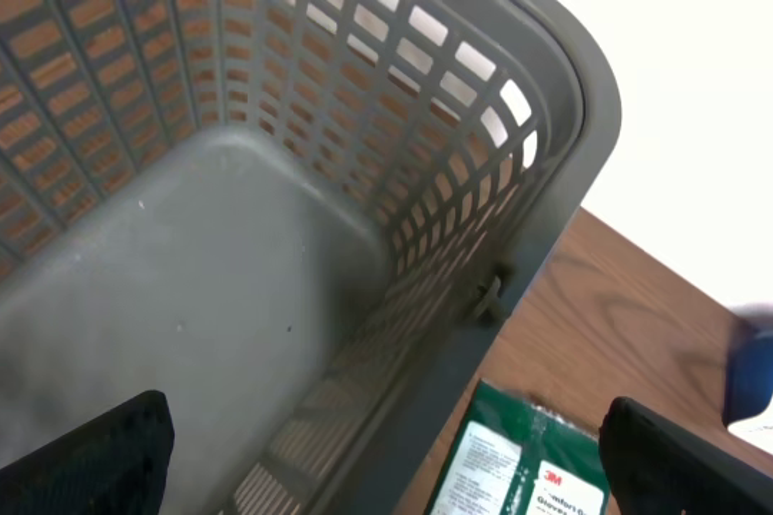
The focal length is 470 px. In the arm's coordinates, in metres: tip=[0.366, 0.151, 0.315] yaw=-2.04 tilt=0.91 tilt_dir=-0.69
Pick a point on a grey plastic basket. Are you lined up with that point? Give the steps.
Grey plastic basket: at (364, 138)
Where the gripper would land if lowered vertically: (278, 455)
Error right in the image ≈ 0.036 m
Error up in the image ≈ 0.236 m
Image right, in the arm's axes = (cos(yaw), sin(yaw)) = (cos(-2.04), sin(-2.04)) = (-0.452, -0.892)
Image up, in the arm's axes = (-sin(yaw), cos(yaw)) = (0.892, -0.452)
Move = error right × image right + error up × image up = 0.036 × (-0.452, -0.892) + 0.236 × (0.892, -0.452) = (0.194, -0.139) m
Target = tip + move = (0.366, 0.151) + (0.194, -0.139) = (0.560, 0.012) m
Distance to move = √(0.194² + (-0.139)²) = 0.239 m
Lined up (within 0.02 m)? 0.239 ≥ 0.02, so no
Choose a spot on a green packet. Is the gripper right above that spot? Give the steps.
Green packet: at (523, 469)
Where the gripper would land if lowered vertically: (278, 455)
Error right in the image ≈ 0.208 m
Error up in the image ≈ -0.008 m
Image right, in the arm's axes = (cos(yaw), sin(yaw)) = (cos(-2.04), sin(-2.04)) = (-0.452, -0.892)
Image up, in the arm's axes = (-sin(yaw), cos(yaw)) = (0.892, -0.452)
Move = error right × image right + error up × image up = 0.208 × (-0.452, -0.892) + (-0.008) × (0.892, -0.452) = (-0.101, -0.182) m
Target = tip + move = (0.366, 0.151) + (-0.101, -0.182) = (0.265, -0.031) m
Distance to move = √((-0.101)² + (-0.182)²) = 0.208 m
Lined up (within 0.02 m)? 0.208 ≥ 0.02, so no
